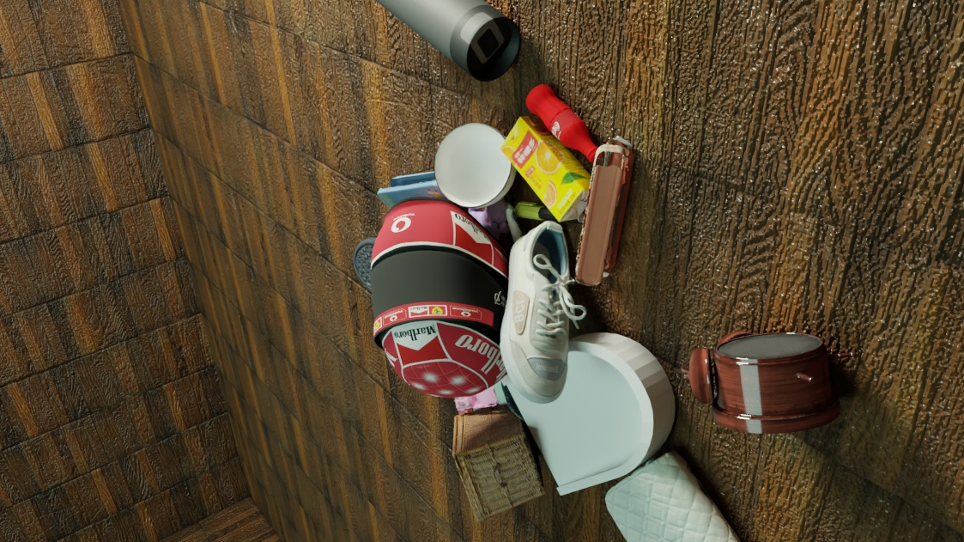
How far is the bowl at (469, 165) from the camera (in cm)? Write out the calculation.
Opposite edges: (474, 122), (474, 208)
Physical size across the view ≈ 11.8 cm
Size in the image = 208 − 122 = 86 px
Focal length ≈ 790 px
Distance from the camera = focal length × physical size ÷ size in the image = 790 × 11.8 ÷ 86 = 108.4 cm
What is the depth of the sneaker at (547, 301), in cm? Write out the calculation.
Opposite edges: (554, 221), (534, 402)
Physical size across the view ≈ 23.3 cm
Size in the image = √((554 − 534)² + (402 − 221)²) = 182 px
Distance from the camera = focal length × physical size ÷ size in the image = 790 × 23.3 ÷ 182 = 101.1 cm
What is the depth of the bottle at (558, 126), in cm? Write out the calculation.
Opposite edges: (531, 90), (594, 155)
Physical size across the view ≈ 10.9 cm
Size in the image = √((594 − 531)² + (155 − 90)²) = 91 px
Distance from the camera = focal length × physical size ÷ size in the image = 790 × 10.9 ÷ 91 = 94.6 cm
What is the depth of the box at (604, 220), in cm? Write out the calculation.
Opposite edges: (619, 137), (591, 285)
Physical size across the view ≈ 18.1 cm
Size in the image = √((619 − 591)² + (285 − 137)²) = 151 px
Distance from the camera = focal length × physical size ÷ size in the image = 790 × 18.1 ÷ 151 = 94.7 cm
